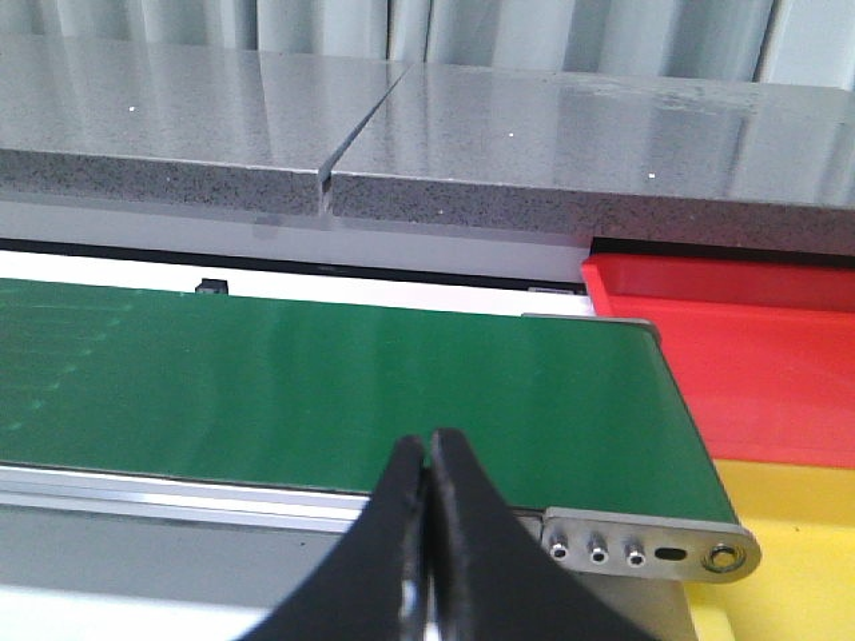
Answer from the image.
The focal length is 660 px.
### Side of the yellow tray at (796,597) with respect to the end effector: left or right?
Right.

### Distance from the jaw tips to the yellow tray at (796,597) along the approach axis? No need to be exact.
About 14 centimeters.

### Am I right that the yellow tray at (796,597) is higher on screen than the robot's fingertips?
No.

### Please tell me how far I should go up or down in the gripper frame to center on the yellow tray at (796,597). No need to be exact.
16 centimeters down.

